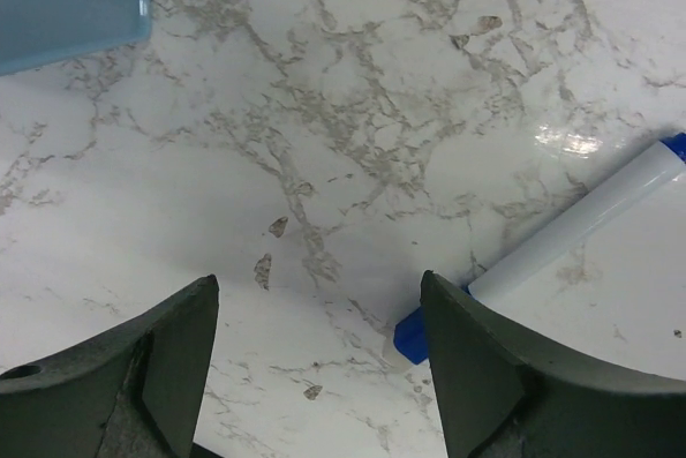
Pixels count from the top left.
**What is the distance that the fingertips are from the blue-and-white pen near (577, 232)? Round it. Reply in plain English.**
The straight-line distance between the gripper tips and the blue-and-white pen near (577, 232) is 8 cm.

